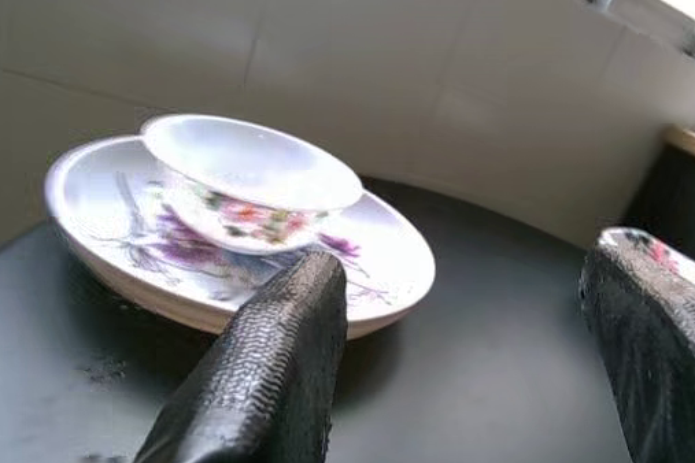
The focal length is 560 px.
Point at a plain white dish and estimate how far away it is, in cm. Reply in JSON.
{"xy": [252, 163], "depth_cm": 39.3}
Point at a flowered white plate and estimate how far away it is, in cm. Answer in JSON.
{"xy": [104, 191], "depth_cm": 32.1}
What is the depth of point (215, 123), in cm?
36.8
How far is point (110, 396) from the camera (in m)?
0.227
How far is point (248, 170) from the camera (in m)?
0.393
